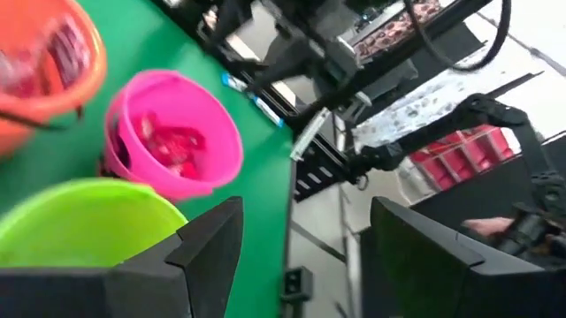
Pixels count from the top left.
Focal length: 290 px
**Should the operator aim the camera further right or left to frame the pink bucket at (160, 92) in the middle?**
left

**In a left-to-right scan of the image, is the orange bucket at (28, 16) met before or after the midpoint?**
before

